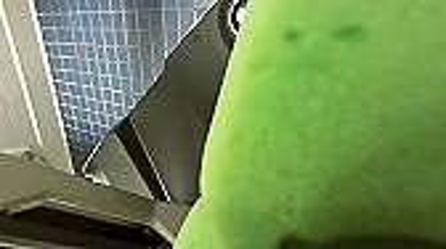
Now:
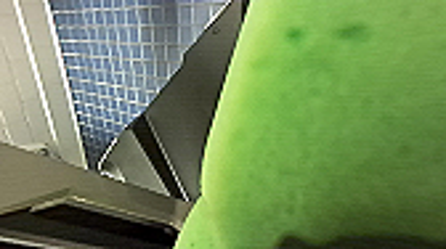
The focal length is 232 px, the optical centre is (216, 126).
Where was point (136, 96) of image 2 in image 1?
[123, 99]
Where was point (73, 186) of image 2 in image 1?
[51, 189]
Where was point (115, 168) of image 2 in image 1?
[99, 170]
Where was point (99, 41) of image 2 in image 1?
[86, 44]
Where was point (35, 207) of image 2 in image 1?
[12, 210]
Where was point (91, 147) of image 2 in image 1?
[77, 149]
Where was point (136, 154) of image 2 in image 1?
[120, 158]
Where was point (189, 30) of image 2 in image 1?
[176, 35]
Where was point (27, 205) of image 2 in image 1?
[4, 208]
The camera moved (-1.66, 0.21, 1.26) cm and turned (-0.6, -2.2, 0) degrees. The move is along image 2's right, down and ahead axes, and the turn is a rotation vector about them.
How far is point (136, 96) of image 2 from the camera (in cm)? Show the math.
Match in image 1: (123, 99)
Lens distortion: small
With the camera's turn undone = (123, 99) rotated by (0.6, 2.2, 0) degrees = (133, 97)
Disparity in x = 133 - 136 = -3 px, too small to triangulate
Estimated depth ≈ 85.1 cm
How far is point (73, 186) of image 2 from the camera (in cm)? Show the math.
Match in image 1: (51, 189)
Lens distortion: small
With the camera's turn undone = (51, 189) rotated by (0.6, 2.2, 0) degrees = (64, 185)
Disparity in x = 64 - 73 = -9 px, too small to triangulate
Estimated depth ≈ 23.4 cm
